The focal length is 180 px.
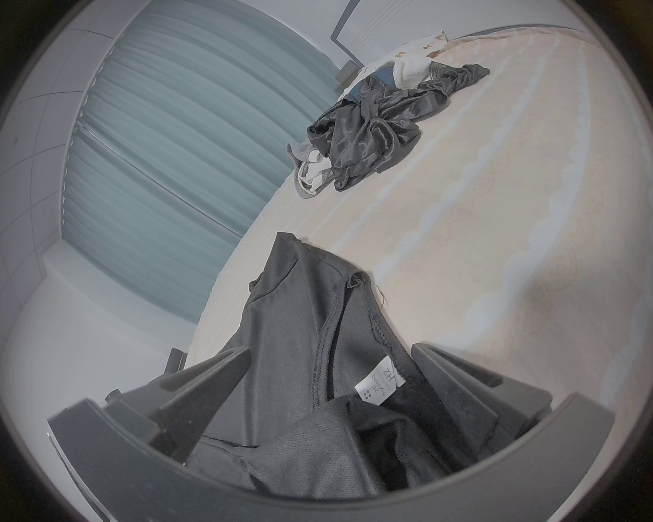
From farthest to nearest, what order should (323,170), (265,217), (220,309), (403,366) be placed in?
(265,217) → (220,309) → (323,170) → (403,366)

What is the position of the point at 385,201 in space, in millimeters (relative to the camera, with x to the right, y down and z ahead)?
(65, -67, 182)

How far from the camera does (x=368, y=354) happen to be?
109mm

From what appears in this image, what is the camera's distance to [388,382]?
88mm

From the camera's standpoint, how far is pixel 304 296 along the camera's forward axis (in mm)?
195

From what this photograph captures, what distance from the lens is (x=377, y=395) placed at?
0.291 feet

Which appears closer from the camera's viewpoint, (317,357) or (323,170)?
(317,357)

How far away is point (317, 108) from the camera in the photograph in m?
1.189

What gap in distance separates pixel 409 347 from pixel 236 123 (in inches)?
68.09

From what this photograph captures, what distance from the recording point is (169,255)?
1.505m

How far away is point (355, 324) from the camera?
0.131 metres

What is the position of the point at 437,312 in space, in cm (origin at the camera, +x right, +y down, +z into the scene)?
(6.6, 3.0, 9.2)

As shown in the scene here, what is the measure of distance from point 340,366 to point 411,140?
0.890 ft

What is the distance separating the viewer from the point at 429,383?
0.073 meters

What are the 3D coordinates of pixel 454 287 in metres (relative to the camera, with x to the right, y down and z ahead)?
(0.077, 0.015, 0.091)

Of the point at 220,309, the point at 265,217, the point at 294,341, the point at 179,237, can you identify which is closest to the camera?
the point at 294,341

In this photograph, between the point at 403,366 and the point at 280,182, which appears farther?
the point at 280,182

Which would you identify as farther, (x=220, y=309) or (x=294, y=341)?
(x=220, y=309)

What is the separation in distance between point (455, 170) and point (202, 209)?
1.831m

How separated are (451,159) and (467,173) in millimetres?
32

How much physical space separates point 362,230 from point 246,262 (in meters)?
0.528

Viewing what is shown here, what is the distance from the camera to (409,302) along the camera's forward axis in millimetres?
109

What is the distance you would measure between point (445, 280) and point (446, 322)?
27 millimetres
